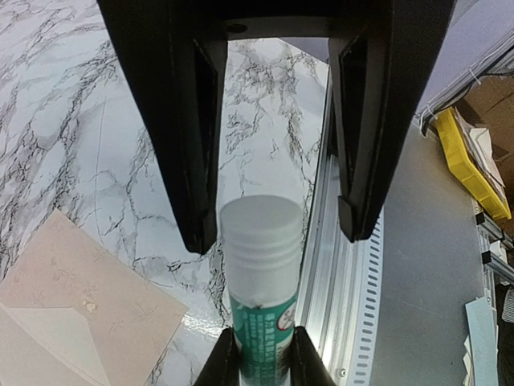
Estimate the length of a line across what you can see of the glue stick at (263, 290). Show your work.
True size ≈ 1.7 cm
Opposite edges: (229, 290), (296, 290)
Size in pixels = 296 - 229 = 67 px
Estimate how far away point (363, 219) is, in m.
0.070
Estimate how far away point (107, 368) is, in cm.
17.5
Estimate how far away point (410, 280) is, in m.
0.358
